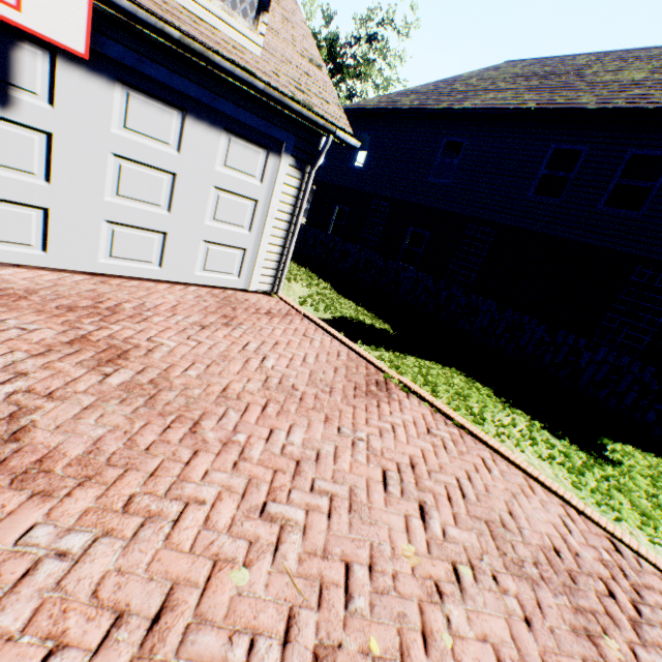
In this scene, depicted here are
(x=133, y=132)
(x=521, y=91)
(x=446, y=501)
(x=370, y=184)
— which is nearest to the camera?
(x=446, y=501)

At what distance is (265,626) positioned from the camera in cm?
177

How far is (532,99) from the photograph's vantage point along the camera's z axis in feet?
36.7

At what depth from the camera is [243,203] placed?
6.06 m

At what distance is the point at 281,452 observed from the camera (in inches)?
118

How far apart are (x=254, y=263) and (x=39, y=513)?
540cm

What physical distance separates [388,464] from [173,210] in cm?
501

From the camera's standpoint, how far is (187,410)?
310 centimetres

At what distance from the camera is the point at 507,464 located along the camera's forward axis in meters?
4.10

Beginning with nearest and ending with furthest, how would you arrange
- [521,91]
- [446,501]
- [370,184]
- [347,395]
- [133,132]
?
[446,501]
[347,395]
[133,132]
[521,91]
[370,184]

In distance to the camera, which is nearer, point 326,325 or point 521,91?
point 326,325

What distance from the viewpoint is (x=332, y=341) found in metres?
5.99

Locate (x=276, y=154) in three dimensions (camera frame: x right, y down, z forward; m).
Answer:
(-0.99, -3.22, 6.05)

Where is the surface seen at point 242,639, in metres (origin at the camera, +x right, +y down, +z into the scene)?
(-0.45, 1.58, 1.69)

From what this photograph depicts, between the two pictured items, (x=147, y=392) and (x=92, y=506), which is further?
(x=147, y=392)

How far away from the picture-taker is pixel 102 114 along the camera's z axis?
4.38 m

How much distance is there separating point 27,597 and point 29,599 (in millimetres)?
16

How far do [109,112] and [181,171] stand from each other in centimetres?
108

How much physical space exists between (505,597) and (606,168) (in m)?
11.6

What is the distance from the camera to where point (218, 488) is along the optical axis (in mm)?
2445

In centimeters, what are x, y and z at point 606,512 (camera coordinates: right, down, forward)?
(328, 216, 394)

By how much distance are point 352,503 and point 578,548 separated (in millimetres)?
2304

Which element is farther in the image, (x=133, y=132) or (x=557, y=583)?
(x=133, y=132)
